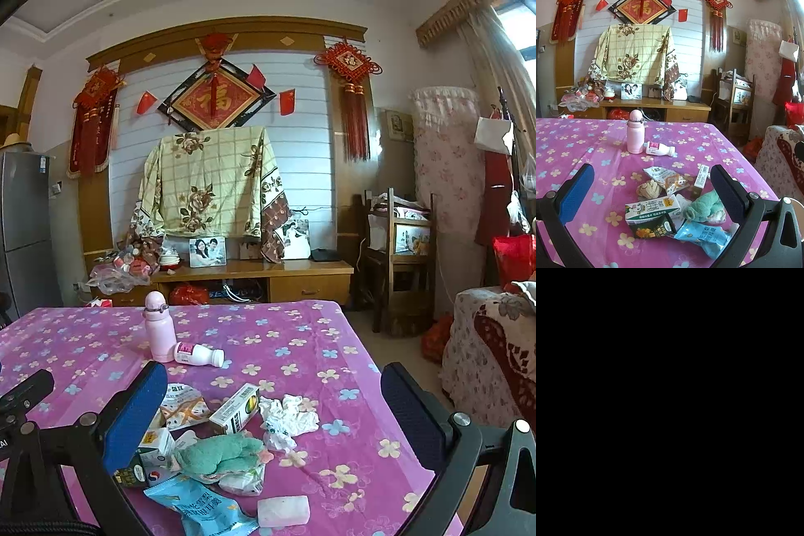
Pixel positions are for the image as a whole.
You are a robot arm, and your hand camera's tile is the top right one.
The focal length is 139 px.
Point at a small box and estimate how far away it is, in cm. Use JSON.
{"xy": [701, 176], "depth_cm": 35.6}
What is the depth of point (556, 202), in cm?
5.7
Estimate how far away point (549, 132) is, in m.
0.643
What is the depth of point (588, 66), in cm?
157.5
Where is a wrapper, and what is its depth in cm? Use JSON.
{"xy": [665, 179], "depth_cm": 38.6}
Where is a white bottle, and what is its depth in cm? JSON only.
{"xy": [659, 148], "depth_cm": 51.4}
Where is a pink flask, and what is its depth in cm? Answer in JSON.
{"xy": [635, 135], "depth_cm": 50.8}
